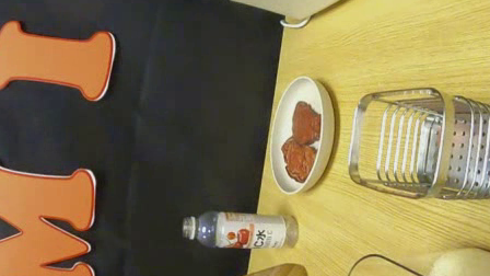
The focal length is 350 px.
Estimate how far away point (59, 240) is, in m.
0.681
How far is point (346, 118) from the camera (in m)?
0.471
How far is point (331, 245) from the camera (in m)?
0.470
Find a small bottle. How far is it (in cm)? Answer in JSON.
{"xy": [222, 229], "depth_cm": 52.3}
